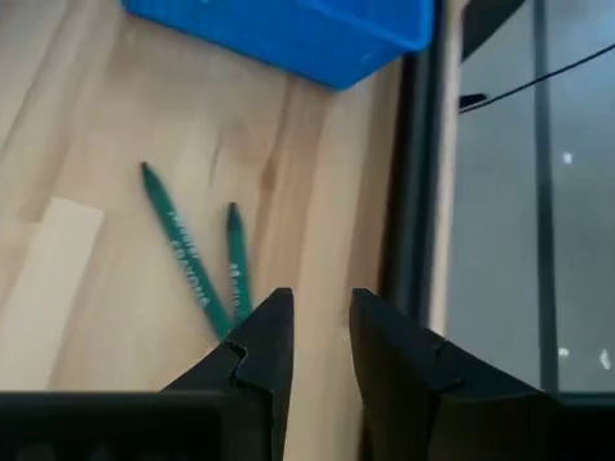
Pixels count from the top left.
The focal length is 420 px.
depth of the spot at pixel x=605, y=310
[meters]
approx. 1.45 metres

Tell me how far into the scene the spot at pixel x=168, y=133 sits, measured from the camera. [meters]
approx. 0.20 metres

Which is further off, the spot at pixel x=607, y=360 or the spot at pixel x=68, y=31?
the spot at pixel x=607, y=360

Next: depth of the spot at pixel x=536, y=360 minus depth of the spot at pixel x=287, y=113. [meters]
approx. 1.07 metres

How long would a straight line from the spot at pixel x=168, y=133 to the spot at pixel x=543, y=363 be? [meters]
approx. 1.43 metres

